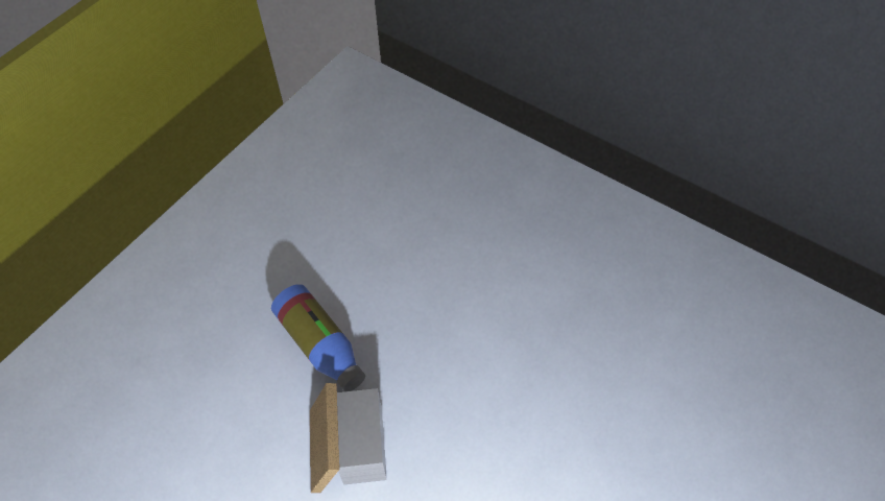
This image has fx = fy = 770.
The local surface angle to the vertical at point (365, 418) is 90°.
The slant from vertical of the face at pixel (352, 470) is 2°.
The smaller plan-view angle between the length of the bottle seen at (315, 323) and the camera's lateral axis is 52°.
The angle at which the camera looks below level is 57°.
